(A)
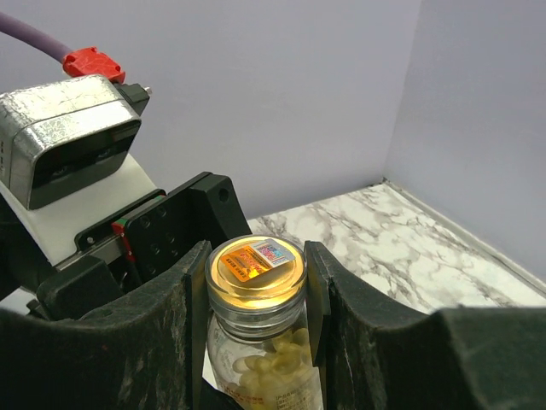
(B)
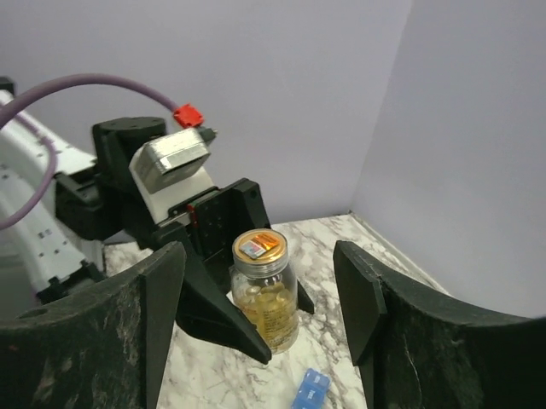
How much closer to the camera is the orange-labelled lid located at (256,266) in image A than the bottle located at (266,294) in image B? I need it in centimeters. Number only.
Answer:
10.4
